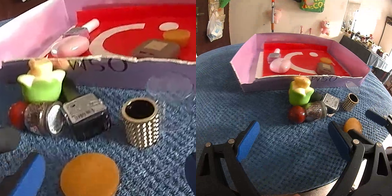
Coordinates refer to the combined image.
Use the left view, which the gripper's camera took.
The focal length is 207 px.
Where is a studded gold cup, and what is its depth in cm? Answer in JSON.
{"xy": [141, 123], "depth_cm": 13.6}
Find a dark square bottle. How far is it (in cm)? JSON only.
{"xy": [84, 120], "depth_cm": 15.8}
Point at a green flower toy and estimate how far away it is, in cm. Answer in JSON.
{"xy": [40, 83], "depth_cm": 18.0}
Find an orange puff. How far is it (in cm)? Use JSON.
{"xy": [89, 183], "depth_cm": 11.7}
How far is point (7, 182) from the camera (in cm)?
7.7
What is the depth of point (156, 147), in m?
0.151
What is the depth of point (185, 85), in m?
0.154
